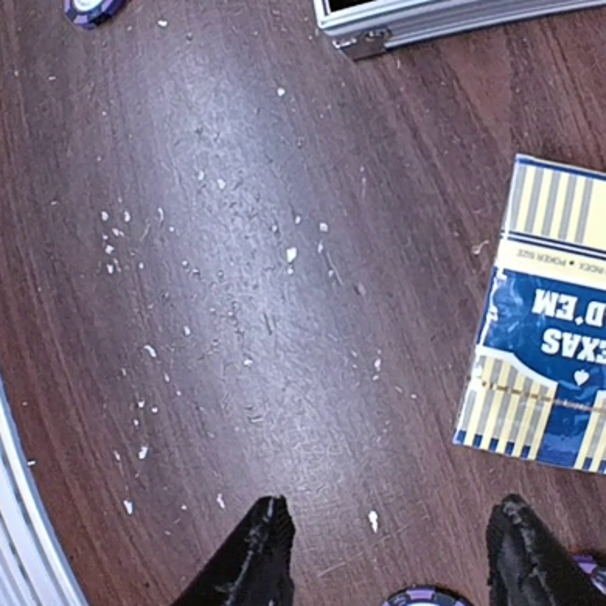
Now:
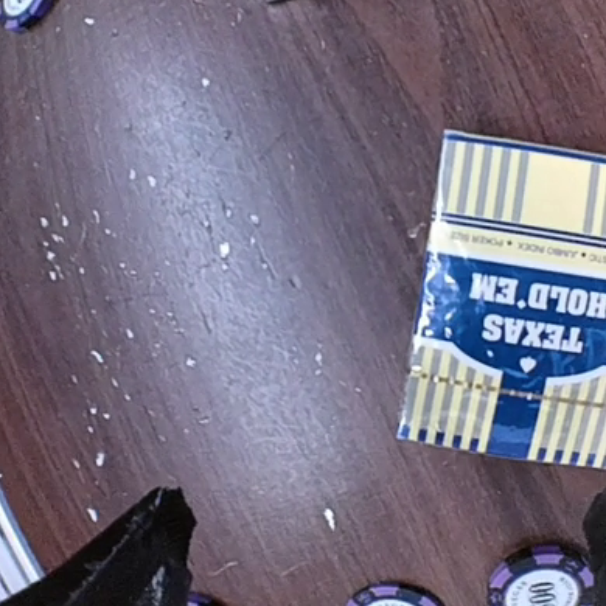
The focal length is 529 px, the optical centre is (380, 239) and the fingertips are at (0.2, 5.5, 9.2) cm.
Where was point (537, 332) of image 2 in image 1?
[592, 347]
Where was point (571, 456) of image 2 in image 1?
out of view
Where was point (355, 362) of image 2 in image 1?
[412, 370]
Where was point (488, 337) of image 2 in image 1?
[547, 350]
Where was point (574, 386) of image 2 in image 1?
out of view
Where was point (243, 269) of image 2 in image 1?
[308, 274]
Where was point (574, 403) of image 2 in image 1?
out of view
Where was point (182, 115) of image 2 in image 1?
[256, 122]
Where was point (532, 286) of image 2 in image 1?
[590, 304]
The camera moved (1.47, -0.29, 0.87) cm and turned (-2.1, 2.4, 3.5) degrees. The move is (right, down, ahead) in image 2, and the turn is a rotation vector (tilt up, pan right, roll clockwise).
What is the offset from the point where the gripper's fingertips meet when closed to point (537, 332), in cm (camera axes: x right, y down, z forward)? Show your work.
Same point in image 1: (592, 347)
Lens distortion: too large to triangulate
Depth by eye ≈ 13.9 cm
Right of the camera ≈ 4.3 cm
Down from the camera ≈ 2.5 cm
Offset = (right, down, depth) − fingertips = (4.3, 2.5, 13.9) − (0.2, 5.5, 9.2) = (4.1, -3.0, 4.7) cm
Between the fingers? no
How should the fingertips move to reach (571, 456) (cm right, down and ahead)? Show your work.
Same point in image 1: out of view, so can't triangulate
Depth by eye ≈ 13.8 cm
Right of the camera ≈ 5.5 cm
Down from the camera ≈ 6.3 cm
Offset = (right, down, depth) − fingertips = (5.5, 6.3, 13.8) − (0.2, 5.5, 9.2) = (5.3, 0.8, 4.6) cm
Between the fingers? no
